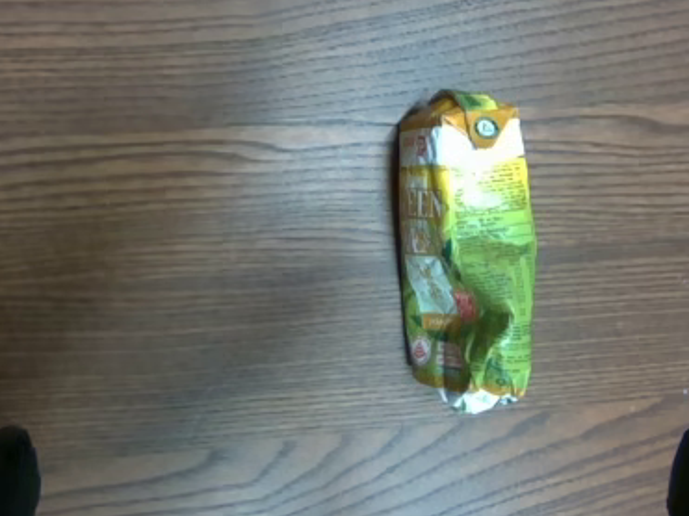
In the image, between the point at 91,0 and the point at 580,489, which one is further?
the point at 580,489

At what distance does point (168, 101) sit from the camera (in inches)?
11.13

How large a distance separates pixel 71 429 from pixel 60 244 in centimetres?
9.3

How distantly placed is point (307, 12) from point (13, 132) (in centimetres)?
14.8

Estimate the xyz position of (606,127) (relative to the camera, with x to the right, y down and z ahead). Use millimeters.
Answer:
(137, -68, 312)

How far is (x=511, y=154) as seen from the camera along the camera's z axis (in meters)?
0.256

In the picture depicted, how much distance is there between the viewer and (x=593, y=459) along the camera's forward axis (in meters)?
0.340

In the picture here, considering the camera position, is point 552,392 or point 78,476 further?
point 552,392

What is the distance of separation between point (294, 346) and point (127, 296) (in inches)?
3.37

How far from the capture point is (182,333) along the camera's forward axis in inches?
11.78

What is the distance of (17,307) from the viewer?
287mm

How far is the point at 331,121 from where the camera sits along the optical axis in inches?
11.56

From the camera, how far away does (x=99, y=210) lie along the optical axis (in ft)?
0.937

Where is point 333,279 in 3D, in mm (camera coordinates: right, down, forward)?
(-6, 11, 305)

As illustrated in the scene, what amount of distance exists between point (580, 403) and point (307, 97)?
0.725ft

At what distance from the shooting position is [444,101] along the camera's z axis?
265mm

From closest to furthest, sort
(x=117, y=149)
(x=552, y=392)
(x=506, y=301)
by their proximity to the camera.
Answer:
(x=506, y=301)
(x=117, y=149)
(x=552, y=392)

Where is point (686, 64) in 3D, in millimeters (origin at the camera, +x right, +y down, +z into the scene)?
(180, -102, 313)

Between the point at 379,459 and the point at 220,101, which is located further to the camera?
the point at 379,459

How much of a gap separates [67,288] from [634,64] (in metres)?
0.307

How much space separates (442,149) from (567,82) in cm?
10.0

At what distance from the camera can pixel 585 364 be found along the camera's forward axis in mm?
330

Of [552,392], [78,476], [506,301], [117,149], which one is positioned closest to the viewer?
[506,301]
